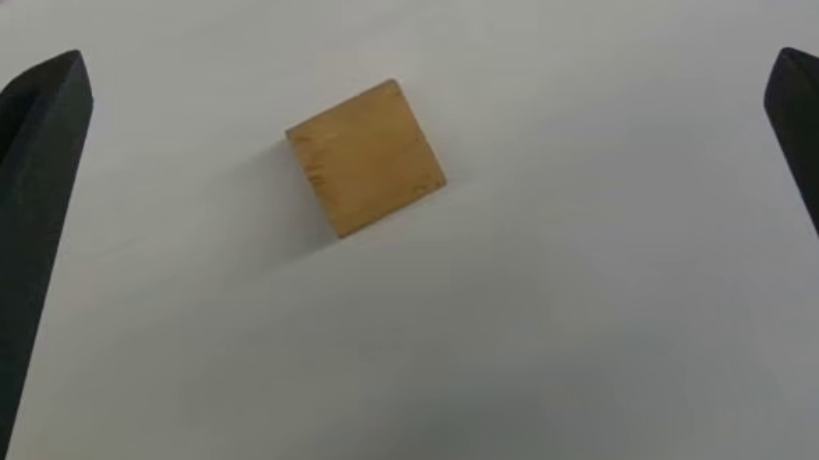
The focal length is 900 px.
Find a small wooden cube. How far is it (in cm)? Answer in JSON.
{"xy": [362, 147], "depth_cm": 19.9}
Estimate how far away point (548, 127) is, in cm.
23.0
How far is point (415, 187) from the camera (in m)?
0.201
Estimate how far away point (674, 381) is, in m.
0.228
